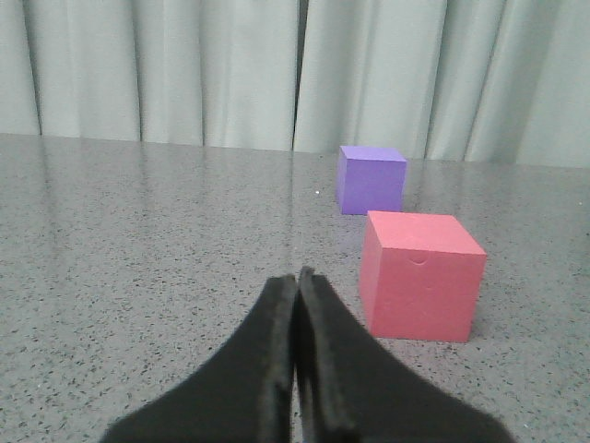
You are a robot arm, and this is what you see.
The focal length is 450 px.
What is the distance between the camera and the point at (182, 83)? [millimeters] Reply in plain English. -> The estimated depth of the point at (182, 83) from the camera is 684 mm.
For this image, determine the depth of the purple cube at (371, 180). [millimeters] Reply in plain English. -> The purple cube at (371, 180) is at a depth of 457 mm.
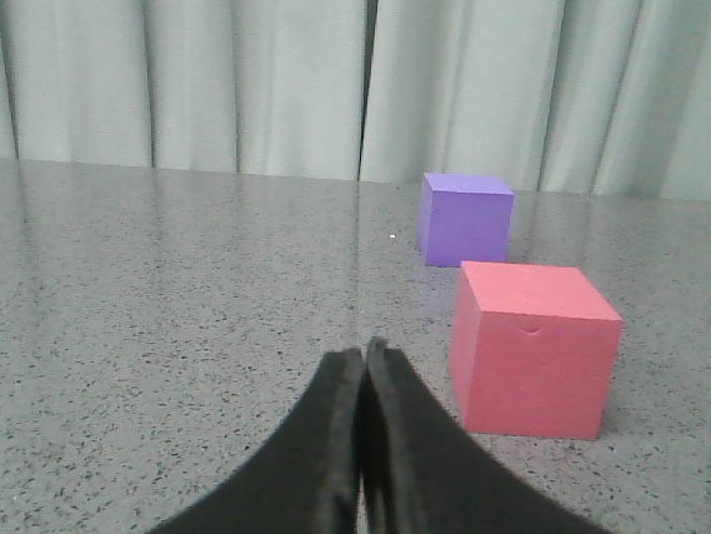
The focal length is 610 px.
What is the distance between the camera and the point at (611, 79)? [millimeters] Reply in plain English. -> The estimated depth of the point at (611, 79) from the camera is 682 mm.
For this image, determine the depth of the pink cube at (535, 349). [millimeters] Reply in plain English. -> The pink cube at (535, 349) is at a depth of 259 mm.
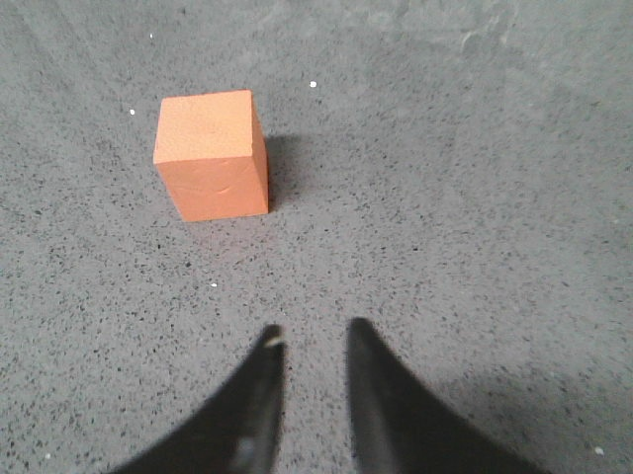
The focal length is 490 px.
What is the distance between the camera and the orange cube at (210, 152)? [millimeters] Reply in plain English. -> The estimated depth of the orange cube at (210, 152) from the camera is 293 mm.
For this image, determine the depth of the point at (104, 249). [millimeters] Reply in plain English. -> The point at (104, 249) is at a depth of 334 mm.
